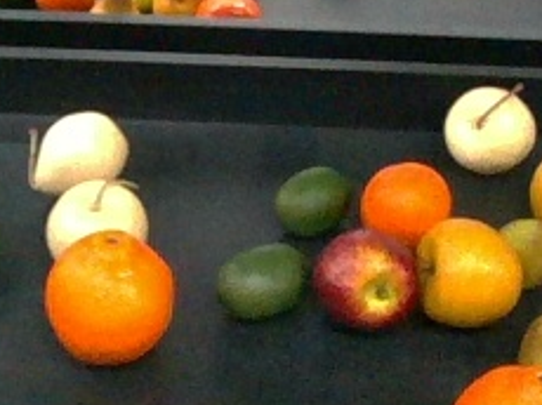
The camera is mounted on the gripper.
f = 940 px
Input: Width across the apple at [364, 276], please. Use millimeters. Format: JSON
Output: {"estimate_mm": 84}
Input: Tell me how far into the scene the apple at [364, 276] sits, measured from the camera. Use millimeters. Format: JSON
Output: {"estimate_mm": 736}
